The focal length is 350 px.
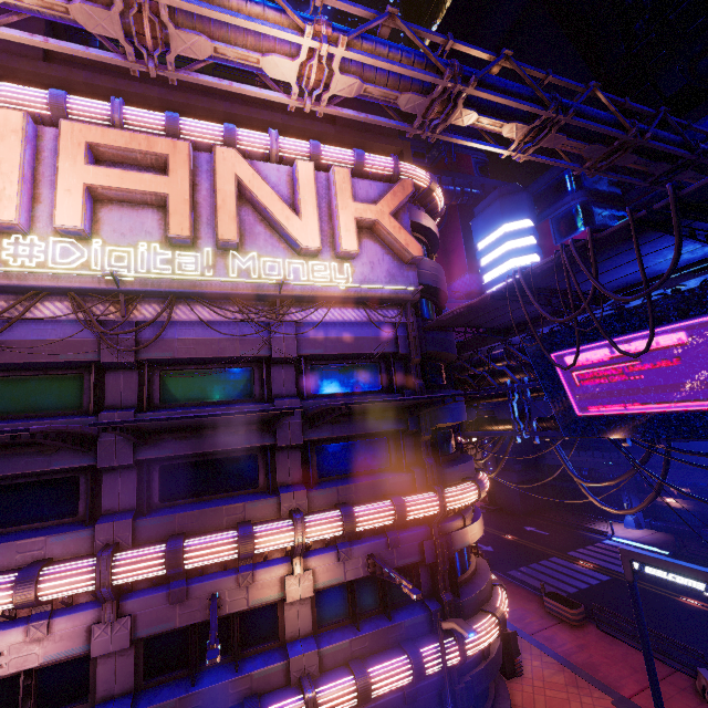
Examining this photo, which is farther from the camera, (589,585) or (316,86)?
(589,585)

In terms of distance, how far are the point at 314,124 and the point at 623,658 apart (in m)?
29.1

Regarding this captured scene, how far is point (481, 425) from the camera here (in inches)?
789

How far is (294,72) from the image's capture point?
11.7m

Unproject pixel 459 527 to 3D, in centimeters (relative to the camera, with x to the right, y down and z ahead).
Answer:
(415, 679, 1389)

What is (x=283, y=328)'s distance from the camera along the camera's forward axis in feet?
41.4

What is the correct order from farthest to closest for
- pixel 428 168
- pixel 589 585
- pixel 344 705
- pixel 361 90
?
pixel 428 168, pixel 589 585, pixel 361 90, pixel 344 705

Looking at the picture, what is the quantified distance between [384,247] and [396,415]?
6.49 m

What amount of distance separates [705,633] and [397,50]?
3025 centimetres

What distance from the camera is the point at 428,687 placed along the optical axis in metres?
11.9

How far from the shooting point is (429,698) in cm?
1190

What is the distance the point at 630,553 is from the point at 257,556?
11977mm

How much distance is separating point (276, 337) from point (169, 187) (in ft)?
18.2

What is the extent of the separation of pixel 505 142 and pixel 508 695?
87.3 meters

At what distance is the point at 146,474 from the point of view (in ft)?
34.7

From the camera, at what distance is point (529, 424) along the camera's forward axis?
16.8 meters

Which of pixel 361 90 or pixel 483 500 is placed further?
pixel 483 500

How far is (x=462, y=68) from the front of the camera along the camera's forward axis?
42.3ft

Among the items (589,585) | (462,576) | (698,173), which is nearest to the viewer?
(462,576)

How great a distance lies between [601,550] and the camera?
29.1 meters

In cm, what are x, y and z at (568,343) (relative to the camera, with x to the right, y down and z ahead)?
(794, -39, 1312)

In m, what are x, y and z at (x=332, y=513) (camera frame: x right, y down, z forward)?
(-0.69, 5.12, 11.34)

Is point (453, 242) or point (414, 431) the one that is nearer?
point (414, 431)
